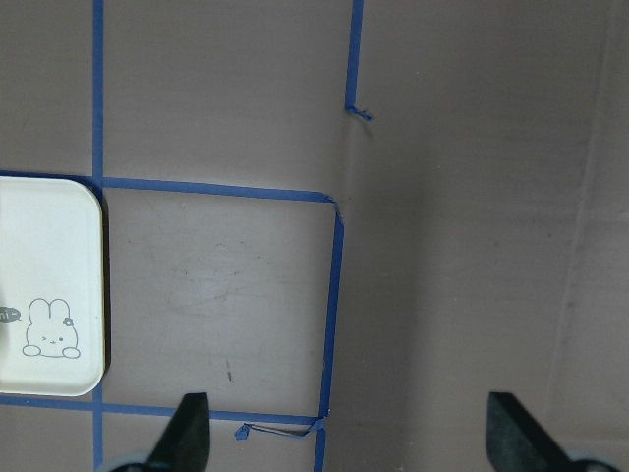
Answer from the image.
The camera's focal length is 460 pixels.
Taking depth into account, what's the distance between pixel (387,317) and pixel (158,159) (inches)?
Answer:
10.9 in.
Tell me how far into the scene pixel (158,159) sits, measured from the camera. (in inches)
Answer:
17.5 in.
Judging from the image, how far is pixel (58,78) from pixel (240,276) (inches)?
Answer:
10.1 in.
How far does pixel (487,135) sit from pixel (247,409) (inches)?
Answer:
14.7 in.
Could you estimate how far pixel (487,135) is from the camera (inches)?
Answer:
17.4 in.
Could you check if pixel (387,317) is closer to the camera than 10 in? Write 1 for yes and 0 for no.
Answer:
0
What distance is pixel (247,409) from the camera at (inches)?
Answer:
19.1 in.
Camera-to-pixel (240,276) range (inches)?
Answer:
18.2 in.
